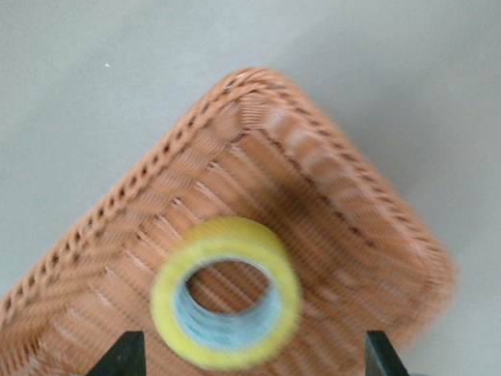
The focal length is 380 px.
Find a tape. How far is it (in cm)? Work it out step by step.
Position in the image: (213, 340)
Opposite edges: (169, 257), (291, 334)
Size in the image = sqrt((291 - 169)**2 + (334 - 257)**2) = 144 px
Real size ~ 11.1 cm
Depth = focal length * real size / size in the image = 380 * 11.1 / 144 = 29.3 cm
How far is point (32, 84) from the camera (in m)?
0.28
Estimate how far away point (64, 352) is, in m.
0.33
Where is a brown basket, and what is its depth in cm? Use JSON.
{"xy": [254, 154], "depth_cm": 30.7}
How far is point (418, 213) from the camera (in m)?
0.34
